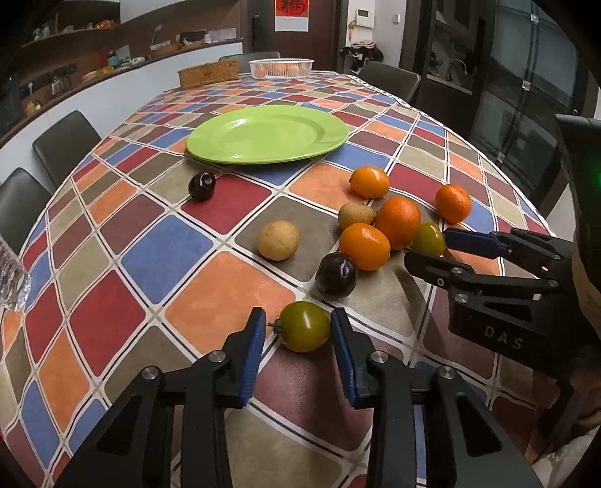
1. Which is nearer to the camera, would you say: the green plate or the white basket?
the green plate
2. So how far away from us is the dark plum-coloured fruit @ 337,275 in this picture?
approx. 128mm
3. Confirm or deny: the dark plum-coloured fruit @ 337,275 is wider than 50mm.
no
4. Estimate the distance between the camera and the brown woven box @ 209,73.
approx. 671mm
